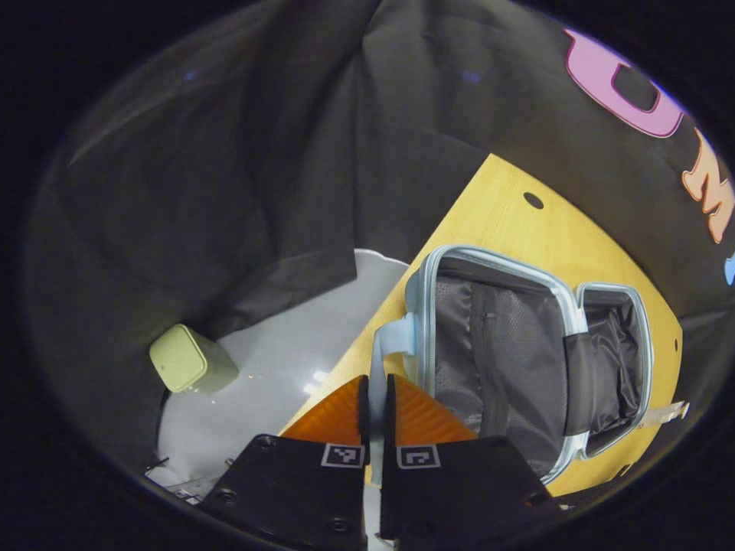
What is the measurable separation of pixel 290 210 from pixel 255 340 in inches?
24.70

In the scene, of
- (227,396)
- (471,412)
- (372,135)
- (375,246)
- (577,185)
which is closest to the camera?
(471,412)

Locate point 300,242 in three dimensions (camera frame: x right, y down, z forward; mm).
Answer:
(-221, -124, 778)

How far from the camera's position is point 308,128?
0.472m

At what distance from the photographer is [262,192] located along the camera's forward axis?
542 millimetres

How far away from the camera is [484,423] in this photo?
163mm

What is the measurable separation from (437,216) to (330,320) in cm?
63.8

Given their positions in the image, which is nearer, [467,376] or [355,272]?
[467,376]

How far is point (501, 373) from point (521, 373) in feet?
0.077

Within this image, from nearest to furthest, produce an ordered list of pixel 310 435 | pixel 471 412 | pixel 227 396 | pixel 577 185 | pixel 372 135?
pixel 310 435 < pixel 471 412 < pixel 577 185 < pixel 372 135 < pixel 227 396

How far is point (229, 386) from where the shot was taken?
792 millimetres

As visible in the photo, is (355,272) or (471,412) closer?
(471,412)

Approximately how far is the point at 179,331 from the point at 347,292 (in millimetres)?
723

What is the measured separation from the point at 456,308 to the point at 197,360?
694 millimetres

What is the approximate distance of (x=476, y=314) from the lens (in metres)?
0.220

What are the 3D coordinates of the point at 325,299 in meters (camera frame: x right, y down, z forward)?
(-0.183, 0.119, 1.055)

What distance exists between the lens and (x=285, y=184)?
0.571 meters

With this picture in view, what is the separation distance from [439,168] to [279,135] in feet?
1.445

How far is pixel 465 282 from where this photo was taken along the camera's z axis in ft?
0.765

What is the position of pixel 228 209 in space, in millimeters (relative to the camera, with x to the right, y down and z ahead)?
(-329, -177, 492)

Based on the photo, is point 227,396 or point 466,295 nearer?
point 466,295

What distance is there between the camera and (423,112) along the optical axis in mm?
472

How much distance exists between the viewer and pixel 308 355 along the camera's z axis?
3.034 feet
